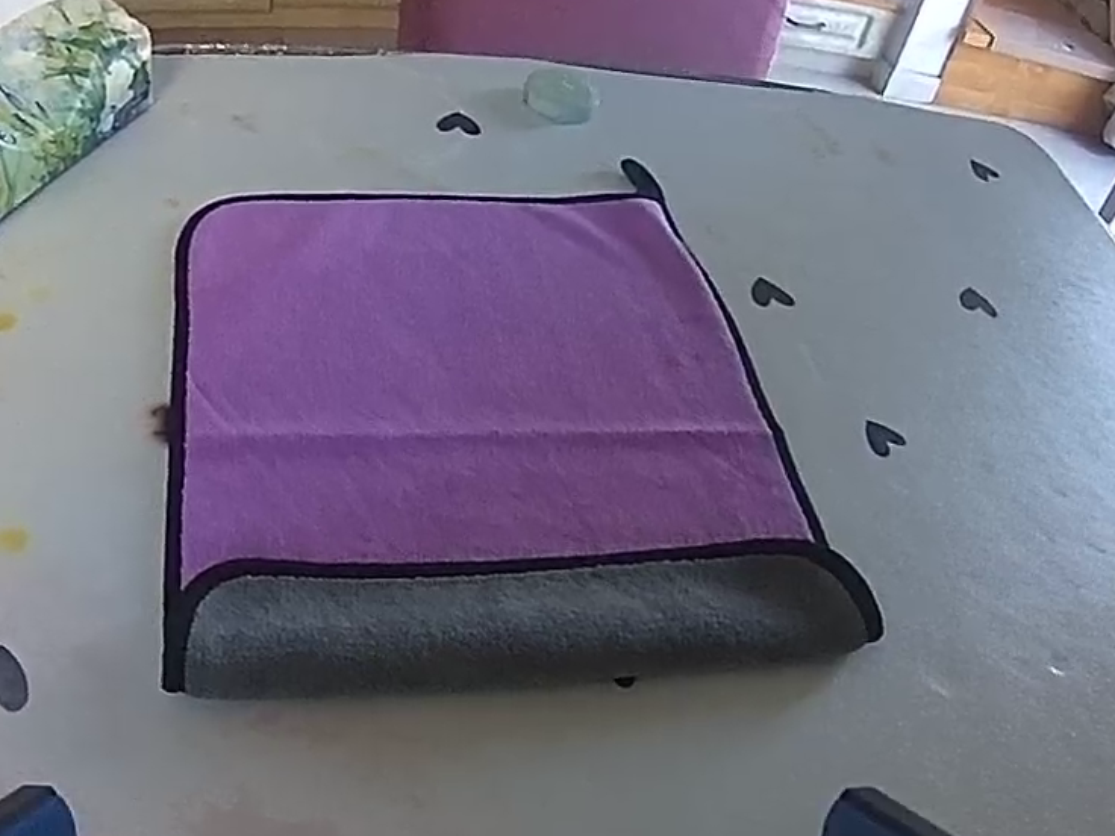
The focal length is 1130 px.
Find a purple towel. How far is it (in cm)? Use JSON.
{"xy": [480, 444], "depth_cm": 50.5}
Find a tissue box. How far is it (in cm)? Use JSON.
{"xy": [17, 68], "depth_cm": 53.2}
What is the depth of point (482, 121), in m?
0.683
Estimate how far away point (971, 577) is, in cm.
50.8
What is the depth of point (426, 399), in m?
0.518
